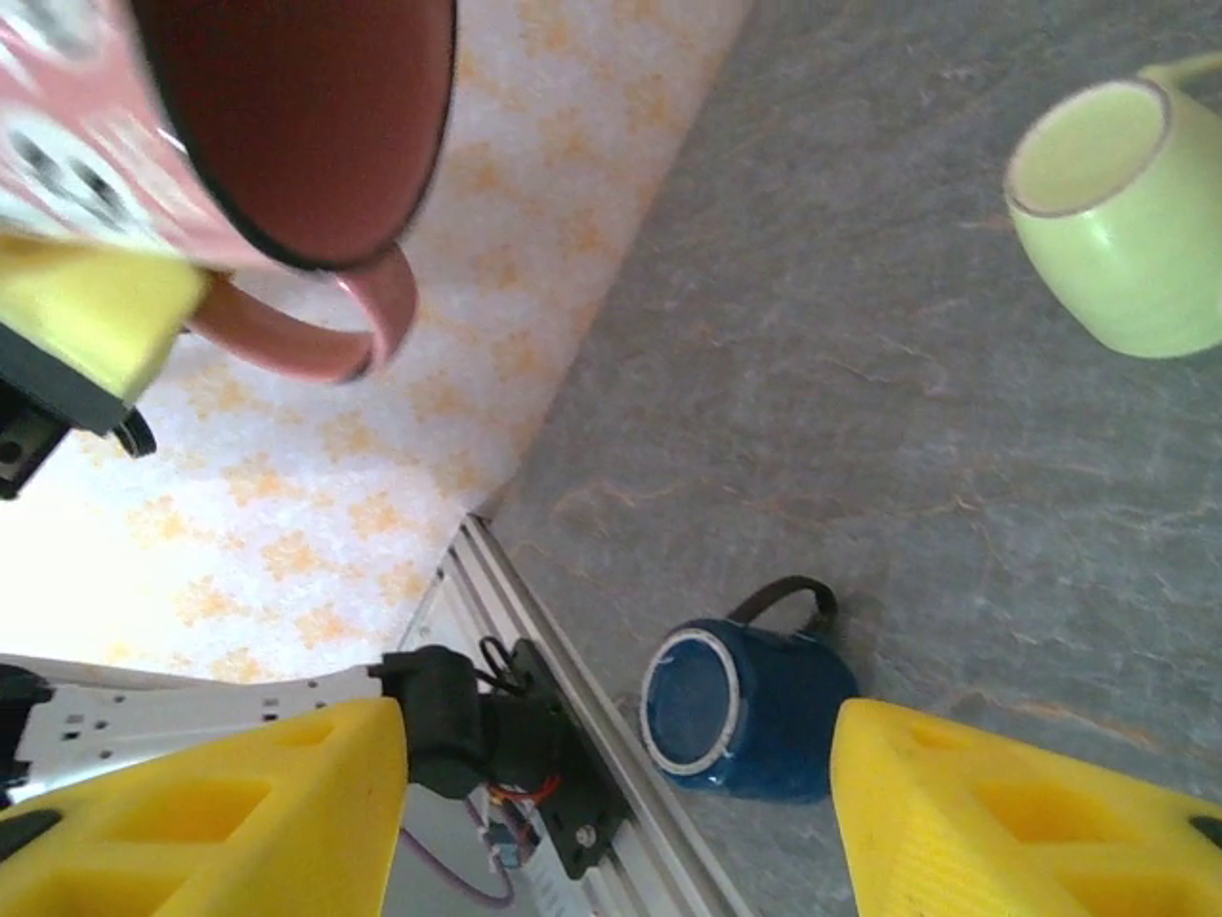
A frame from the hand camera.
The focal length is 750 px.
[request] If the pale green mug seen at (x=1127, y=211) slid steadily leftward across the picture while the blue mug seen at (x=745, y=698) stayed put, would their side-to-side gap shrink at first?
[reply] yes
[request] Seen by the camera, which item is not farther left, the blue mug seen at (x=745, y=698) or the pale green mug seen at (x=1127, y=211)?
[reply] the pale green mug
